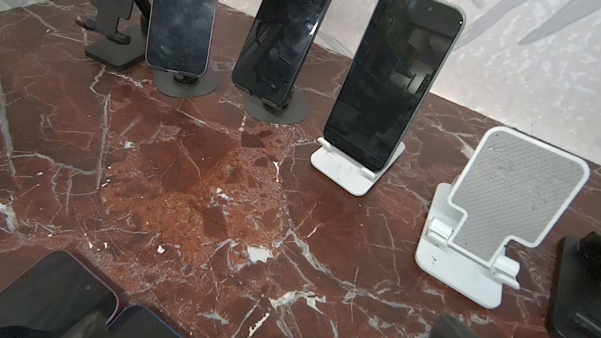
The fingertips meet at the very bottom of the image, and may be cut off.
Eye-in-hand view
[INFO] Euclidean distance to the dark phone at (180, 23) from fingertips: 33.7 cm
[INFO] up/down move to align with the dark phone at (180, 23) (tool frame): up: 3.8 cm
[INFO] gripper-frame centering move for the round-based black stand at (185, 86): left: 10.9 cm, down: 3.8 cm
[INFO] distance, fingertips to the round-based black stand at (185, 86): 36.2 cm
